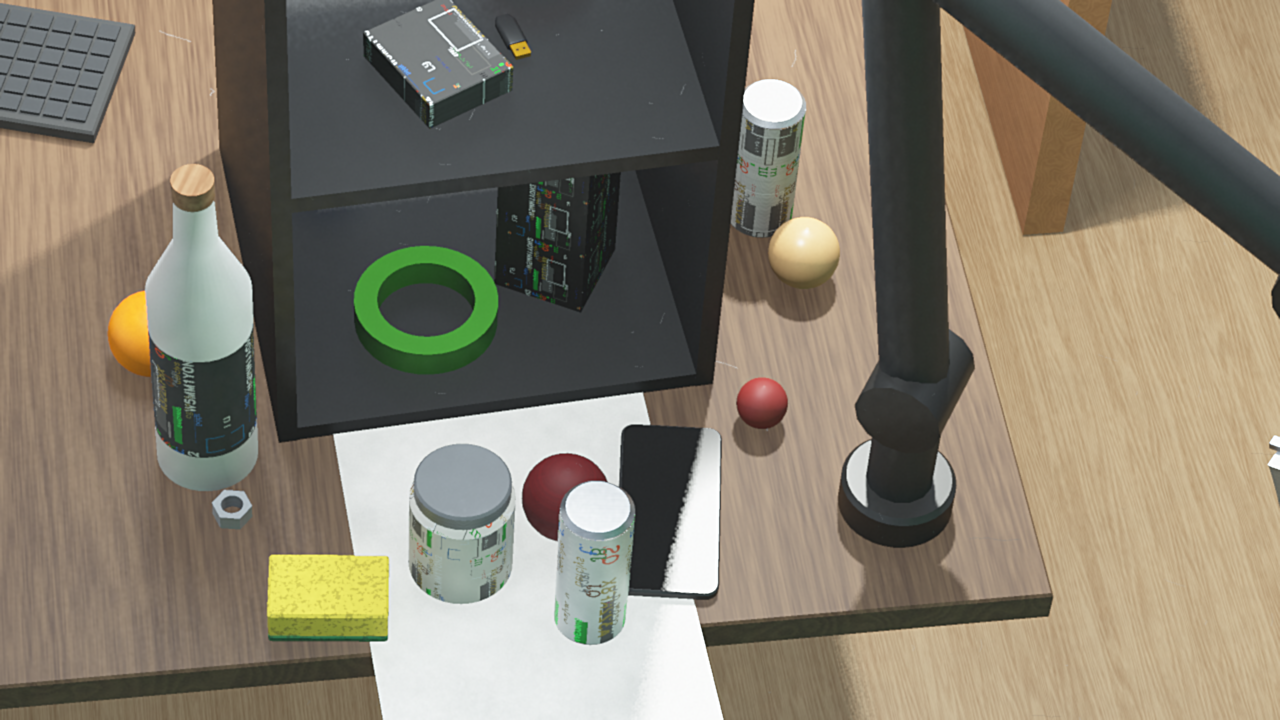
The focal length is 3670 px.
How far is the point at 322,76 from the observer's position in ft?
8.729

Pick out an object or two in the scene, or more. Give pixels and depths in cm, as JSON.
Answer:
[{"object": "ball", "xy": [804, 253], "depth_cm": 287.2}, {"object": "bottle", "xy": [201, 346], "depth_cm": 262.3}]

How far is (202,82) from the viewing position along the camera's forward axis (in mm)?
3025

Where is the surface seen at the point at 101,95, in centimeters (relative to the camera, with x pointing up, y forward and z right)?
(21.6, 299.0, -43.9)

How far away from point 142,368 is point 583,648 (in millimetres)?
409

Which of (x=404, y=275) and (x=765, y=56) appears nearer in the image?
(x=404, y=275)

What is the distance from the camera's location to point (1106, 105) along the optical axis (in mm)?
2357

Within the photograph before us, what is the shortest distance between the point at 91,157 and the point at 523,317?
390mm

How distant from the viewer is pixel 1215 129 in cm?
237.6

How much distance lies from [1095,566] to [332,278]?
1066mm

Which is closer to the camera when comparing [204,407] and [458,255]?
[204,407]

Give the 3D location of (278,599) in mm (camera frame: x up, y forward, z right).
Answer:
(-173, 2648, -261)

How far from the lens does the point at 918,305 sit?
2573 mm

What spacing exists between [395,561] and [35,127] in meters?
0.522

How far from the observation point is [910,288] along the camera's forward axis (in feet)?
8.404

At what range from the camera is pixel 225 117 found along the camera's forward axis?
9.427 ft

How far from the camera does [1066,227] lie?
154.85 inches

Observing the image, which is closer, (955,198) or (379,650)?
(379,650)
